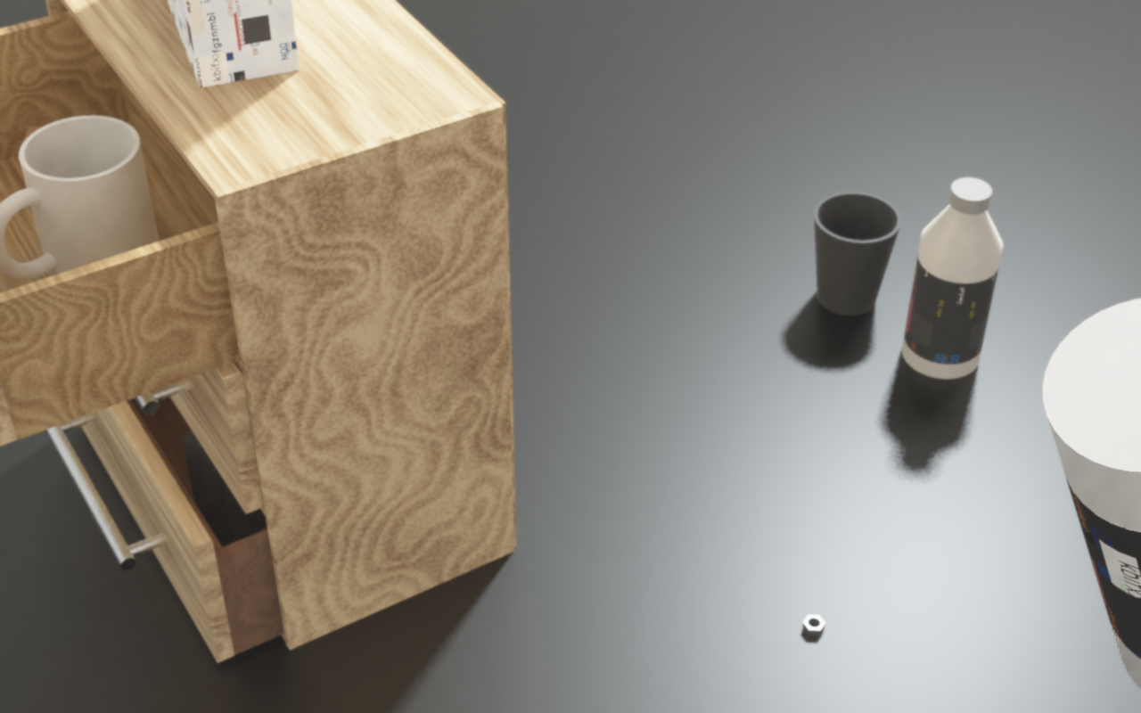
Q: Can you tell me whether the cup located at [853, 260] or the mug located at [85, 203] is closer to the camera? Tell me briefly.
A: It's the mug.
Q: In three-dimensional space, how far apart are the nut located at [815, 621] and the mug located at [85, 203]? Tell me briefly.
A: Close to 55.4 centimeters.
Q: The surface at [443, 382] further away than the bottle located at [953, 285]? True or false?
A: False.
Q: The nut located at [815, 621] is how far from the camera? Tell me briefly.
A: Roughly 117.3 centimeters.
